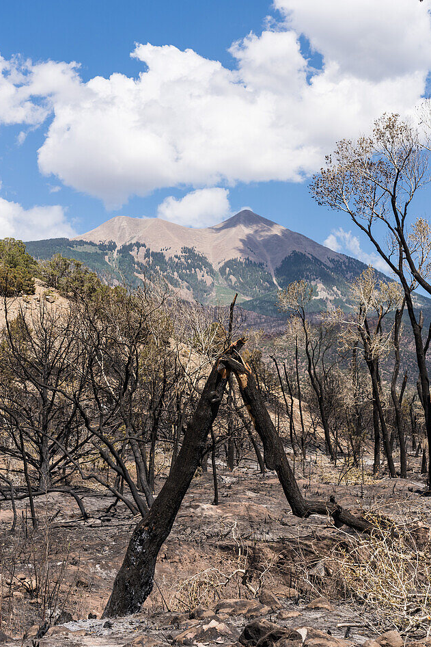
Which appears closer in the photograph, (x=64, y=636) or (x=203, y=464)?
(x=64, y=636)

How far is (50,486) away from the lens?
369 inches

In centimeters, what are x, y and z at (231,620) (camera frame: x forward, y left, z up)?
(419, -14, -256)

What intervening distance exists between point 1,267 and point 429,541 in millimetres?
40426

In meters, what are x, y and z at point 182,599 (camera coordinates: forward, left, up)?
(5.93, 0.40, -3.36)

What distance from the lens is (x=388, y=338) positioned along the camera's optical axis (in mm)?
19181

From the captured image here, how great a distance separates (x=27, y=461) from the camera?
986cm

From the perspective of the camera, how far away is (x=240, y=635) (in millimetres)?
3732

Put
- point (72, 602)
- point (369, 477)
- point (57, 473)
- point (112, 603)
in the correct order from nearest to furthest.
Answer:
point (112, 603) < point (72, 602) < point (57, 473) < point (369, 477)

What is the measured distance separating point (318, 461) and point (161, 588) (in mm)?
20515

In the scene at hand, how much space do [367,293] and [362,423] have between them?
1556 centimetres

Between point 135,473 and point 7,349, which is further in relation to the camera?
point 135,473

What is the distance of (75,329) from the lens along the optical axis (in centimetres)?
1247

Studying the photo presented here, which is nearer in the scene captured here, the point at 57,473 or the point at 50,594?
the point at 50,594

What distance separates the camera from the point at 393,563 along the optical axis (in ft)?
14.0

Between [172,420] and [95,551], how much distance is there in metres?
4.63

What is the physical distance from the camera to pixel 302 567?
22.1ft

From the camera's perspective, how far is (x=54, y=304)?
131 feet

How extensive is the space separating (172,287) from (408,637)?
1608 cm

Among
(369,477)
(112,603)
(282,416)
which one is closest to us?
(112,603)

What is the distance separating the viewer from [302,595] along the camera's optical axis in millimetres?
5837

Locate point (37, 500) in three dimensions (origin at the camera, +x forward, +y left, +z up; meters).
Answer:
(12.34, 4.44, -4.45)

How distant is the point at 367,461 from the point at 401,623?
97.3ft
